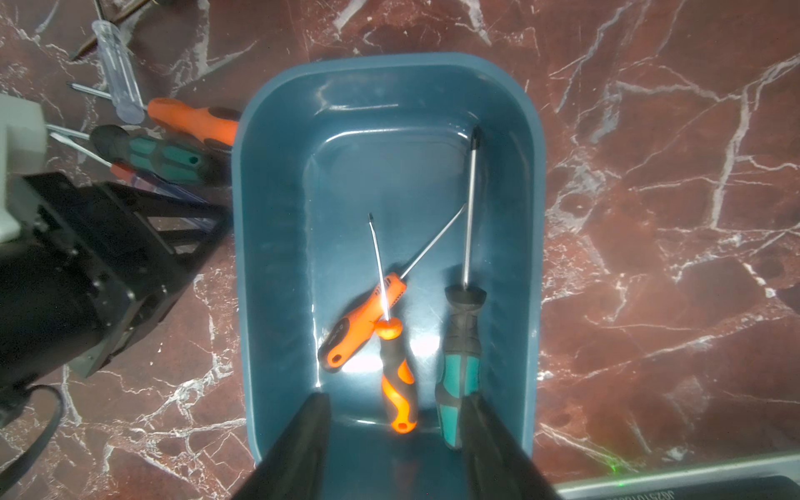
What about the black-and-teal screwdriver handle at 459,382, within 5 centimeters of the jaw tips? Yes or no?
No

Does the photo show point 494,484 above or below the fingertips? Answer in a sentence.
In the photo, point 494,484 is below the fingertips.

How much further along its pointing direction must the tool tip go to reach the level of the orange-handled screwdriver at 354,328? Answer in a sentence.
The along-axis distance from the fingertips to the orange-handled screwdriver at 354,328 works out to 9.2 centimeters.

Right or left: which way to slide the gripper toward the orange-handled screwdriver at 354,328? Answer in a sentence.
To center on the orange-handled screwdriver at 354,328, the arm must translate left.

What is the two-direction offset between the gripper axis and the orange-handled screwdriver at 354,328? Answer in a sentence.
In the tool frame, pointing the fingers straight at the orange-handled screwdriver at 354,328 calls for a shift of 2.9 centimeters left and 5.0 centimeters down.

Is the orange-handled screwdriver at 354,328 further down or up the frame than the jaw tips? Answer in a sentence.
The orange-handled screwdriver at 354,328 is further up in the frame.

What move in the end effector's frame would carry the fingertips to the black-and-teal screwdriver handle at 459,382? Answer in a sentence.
The TCP reaches the black-and-teal screwdriver handle at 459,382 after a tool-frame translation of 4.3 centimeters right, 7.1 centimeters down and 6.7 centimeters forward.

